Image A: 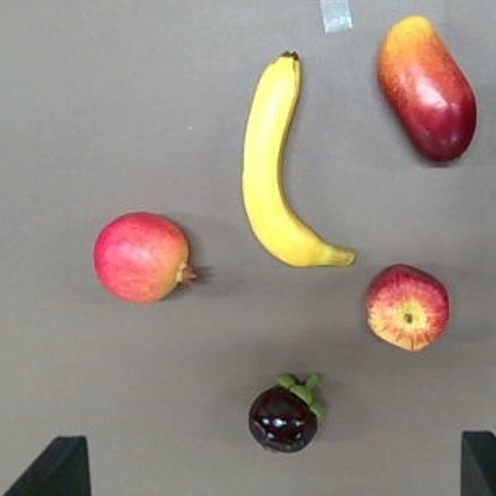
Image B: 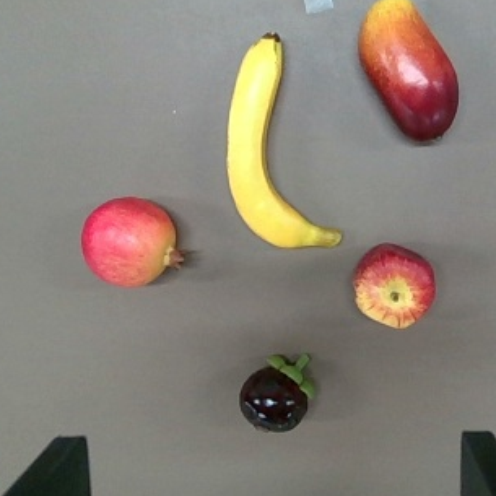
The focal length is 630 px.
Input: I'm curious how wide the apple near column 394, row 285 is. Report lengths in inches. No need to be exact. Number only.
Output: 3
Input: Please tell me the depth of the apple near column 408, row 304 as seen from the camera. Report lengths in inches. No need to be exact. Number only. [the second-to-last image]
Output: 20
